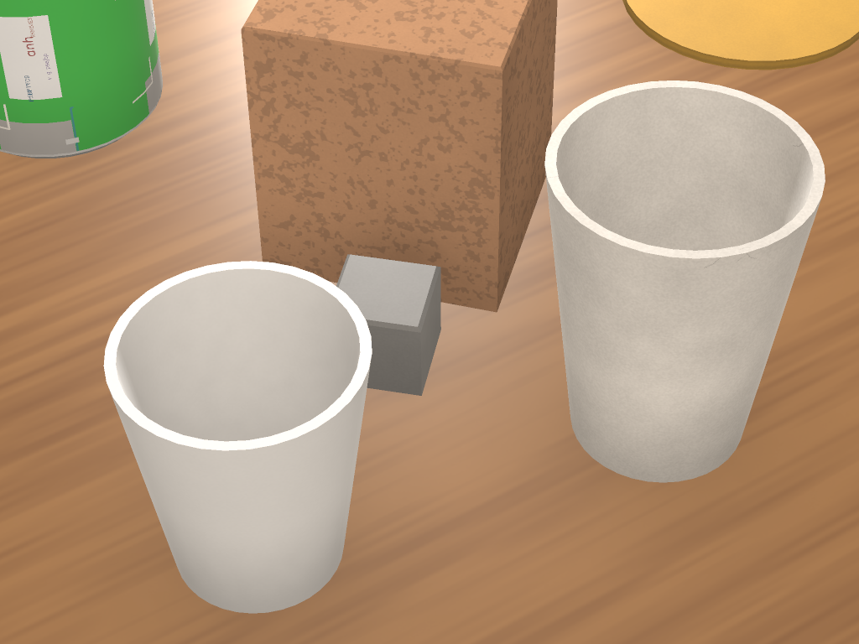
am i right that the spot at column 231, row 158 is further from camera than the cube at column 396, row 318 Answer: Yes
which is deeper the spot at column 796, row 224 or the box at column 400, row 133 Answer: The box at column 400, row 133
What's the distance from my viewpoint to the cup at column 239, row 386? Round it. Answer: About 53 centimetres
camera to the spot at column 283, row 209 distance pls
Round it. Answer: About 60 centimetres
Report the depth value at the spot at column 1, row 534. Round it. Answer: About 54 centimetres
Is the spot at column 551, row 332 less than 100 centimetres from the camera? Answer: Yes
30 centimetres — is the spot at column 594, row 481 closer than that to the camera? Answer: No
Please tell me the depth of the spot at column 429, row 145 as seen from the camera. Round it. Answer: About 56 centimetres
